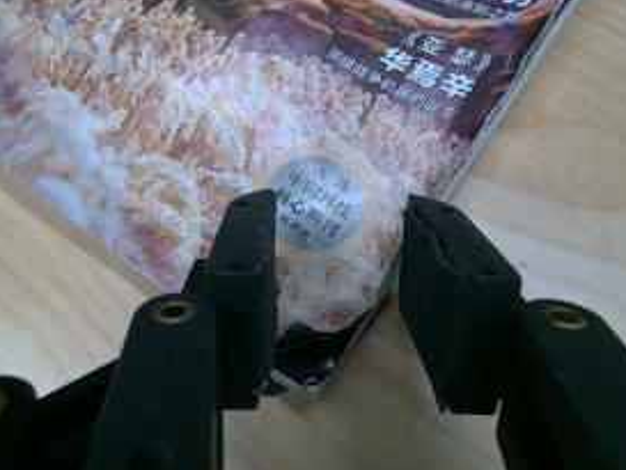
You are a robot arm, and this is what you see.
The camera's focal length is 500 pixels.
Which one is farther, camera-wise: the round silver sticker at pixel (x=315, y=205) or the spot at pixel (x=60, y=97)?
The spot at pixel (x=60, y=97)
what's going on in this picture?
A black two-jaw gripper is positioned over the corner of a magazine with Chinese text lying on a light wood surface.
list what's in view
Magazine, black gripper jaws, wooden surface
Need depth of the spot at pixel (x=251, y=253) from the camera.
74 mm
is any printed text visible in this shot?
Yes, Chinese characters.
